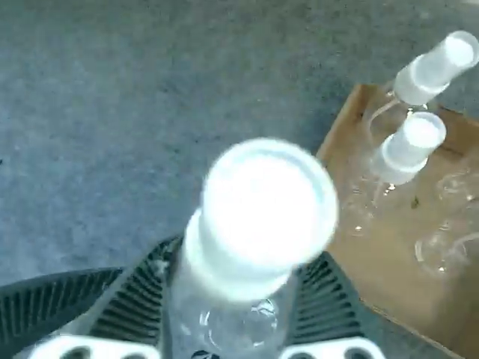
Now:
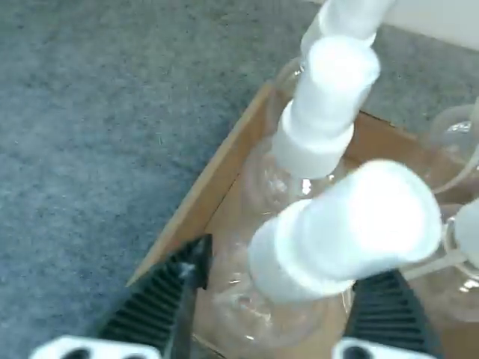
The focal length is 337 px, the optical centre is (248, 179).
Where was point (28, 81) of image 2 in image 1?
[165, 89]
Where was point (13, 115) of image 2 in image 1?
[160, 117]
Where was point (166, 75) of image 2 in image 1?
[266, 75]
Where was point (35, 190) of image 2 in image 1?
[187, 173]
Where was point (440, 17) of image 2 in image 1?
out of view
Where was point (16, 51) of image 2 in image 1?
[150, 63]
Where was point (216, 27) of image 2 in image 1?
[303, 24]
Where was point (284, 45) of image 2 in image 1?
[364, 35]
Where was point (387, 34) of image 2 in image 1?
[460, 15]
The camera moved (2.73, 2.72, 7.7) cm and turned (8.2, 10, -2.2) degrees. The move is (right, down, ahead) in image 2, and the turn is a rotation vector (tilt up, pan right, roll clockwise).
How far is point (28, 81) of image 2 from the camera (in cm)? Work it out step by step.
Same point in image 1: (165, 89)
Lens distortion: small
Without the rotation = (165, 89) rotated by (-8.2, -10, 2.2) degrees = (105, 131)
Disparity in x = 105 - 28 = 77 px
Pixels from centre = 105 - 248 = -143 px
Depth = (focal length * move right - pixels from centre * move ahead) / disparity = (337 * 2.73 - (-143) * 7.7) / 77 = (920.01 - (-1101.1)) / 77 = 2021.11 / 77 = 26.2 cm
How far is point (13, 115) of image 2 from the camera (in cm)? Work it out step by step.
Same point in image 1: (160, 117)
Lens distortion: small
Without the rotation = (160, 117) rotated by (-8.2, -10, 2.2) degrees = (97, 159)
Disparity in x = 97 - 13 = 84 px
Pixels from centre = 97 - 248 = -151 px
Depth = (focal length * move right - pixels from centre * move ahead) / disparity = (337 * 2.73 - (-151) * 7.7) / 84 = (920.01 - (-1162.7)) / 84 = 2082.71 / 84 = 24.8 cm
